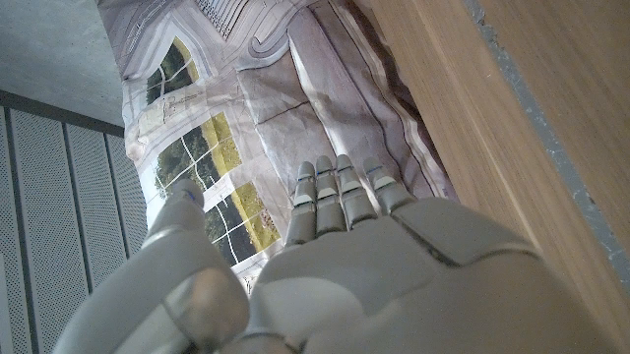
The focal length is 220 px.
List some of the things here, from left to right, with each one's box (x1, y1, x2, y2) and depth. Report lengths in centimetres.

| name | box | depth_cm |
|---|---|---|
| grey perforated metal panel | [66, 125, 126, 288] | 116.7 |
| grey perforated metal panel | [106, 135, 148, 255] | 132.9 |
| wooden panel | [372, 0, 630, 351] | 31.0 |

